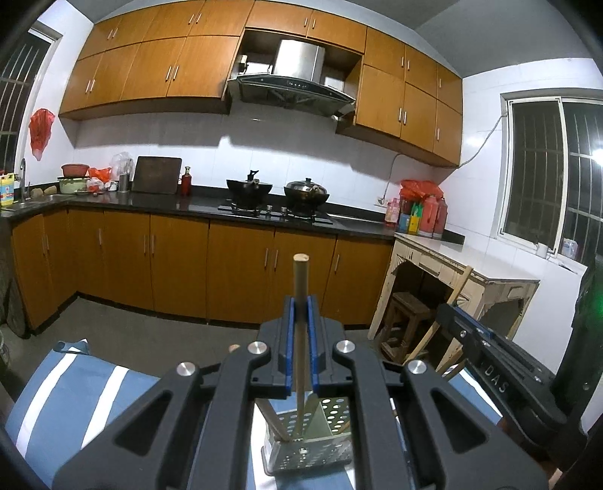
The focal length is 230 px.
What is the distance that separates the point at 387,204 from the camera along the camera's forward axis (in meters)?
1.993

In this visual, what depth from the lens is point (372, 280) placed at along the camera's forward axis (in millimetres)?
1530

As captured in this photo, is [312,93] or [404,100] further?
[404,100]

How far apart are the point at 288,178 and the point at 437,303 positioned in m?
1.422

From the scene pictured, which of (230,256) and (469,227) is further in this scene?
(469,227)

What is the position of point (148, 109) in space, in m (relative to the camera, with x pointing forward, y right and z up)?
(1.300, -1.207, 1.082)

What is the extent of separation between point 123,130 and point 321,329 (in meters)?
2.252

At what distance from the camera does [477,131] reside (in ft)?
4.583

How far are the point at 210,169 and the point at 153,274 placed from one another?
35.51 inches

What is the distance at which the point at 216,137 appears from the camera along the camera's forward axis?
1.586 m

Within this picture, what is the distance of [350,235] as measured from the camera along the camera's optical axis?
1.404 metres

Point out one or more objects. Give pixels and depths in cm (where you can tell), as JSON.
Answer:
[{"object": "dark counter", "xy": [196, 205], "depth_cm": 130.8}, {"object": "blue-and-white striped cloth", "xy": [75, 392]}, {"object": "perforated holder", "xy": [332, 449]}]

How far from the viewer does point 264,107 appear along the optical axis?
5.229ft

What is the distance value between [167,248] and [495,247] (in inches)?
88.75

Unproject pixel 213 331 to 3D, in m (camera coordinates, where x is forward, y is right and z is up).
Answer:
(1.362, -0.567, -0.562)

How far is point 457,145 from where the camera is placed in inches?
63.00

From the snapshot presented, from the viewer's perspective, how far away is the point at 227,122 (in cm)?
157.3
